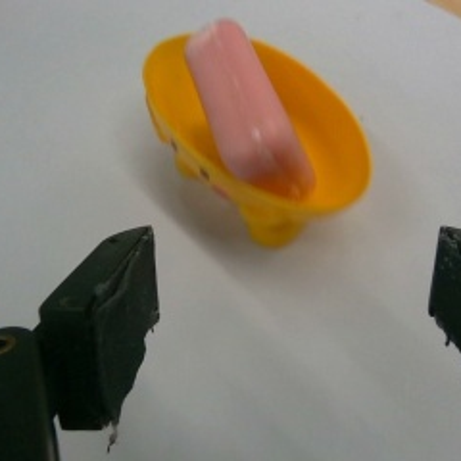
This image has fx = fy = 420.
Q: Next: overall length of the pink bar. Measure in meters.
A: Roughly 0.078 metres.
Q: Edge to edge, how wide is the pink bar? Measure in meters.
A: Roughly 0.029 metres.
Q: How far does the camera sit from the yellow dish? Measure in meters.
A: Roughly 0.202 metres.
Q: What's the depth to the pink bar? Measure in meters.
A: Roughly 0.157 metres.
